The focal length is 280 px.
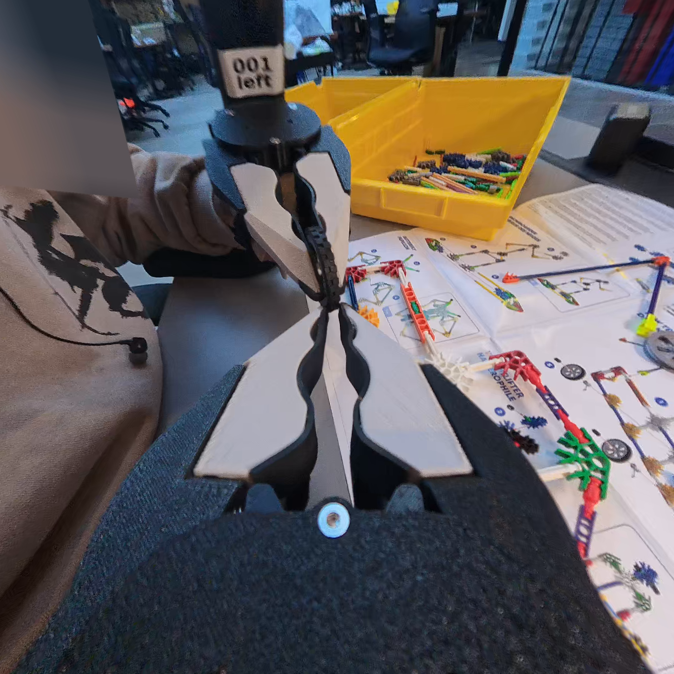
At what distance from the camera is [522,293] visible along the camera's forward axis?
0.872ft

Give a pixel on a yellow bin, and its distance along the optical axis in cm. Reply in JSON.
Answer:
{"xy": [437, 204], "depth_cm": 31.3}

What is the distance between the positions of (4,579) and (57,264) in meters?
0.198

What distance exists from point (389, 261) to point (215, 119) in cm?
19.2

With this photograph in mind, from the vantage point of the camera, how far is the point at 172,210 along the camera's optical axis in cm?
29.2

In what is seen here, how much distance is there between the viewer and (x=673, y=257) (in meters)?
0.277

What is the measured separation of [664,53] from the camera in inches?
117.82

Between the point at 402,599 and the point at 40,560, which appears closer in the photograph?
the point at 402,599

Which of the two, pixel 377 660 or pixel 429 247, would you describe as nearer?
pixel 377 660

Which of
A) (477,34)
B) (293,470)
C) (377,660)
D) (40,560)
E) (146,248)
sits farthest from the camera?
(477,34)

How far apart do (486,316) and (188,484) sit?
0.849ft

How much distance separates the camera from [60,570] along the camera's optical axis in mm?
146

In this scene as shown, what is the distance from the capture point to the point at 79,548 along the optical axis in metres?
0.153

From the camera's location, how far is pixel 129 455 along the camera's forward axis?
0.184 m

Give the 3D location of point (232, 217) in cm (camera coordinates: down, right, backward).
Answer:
(-11.3, -9.8, -26.6)

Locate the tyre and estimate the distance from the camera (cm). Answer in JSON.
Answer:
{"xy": [324, 262], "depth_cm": 13.5}

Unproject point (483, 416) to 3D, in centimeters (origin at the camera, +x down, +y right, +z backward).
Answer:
(2.2, 4.0, -7.7)

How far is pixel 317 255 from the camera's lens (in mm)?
138

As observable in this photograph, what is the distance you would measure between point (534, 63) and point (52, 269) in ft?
21.257
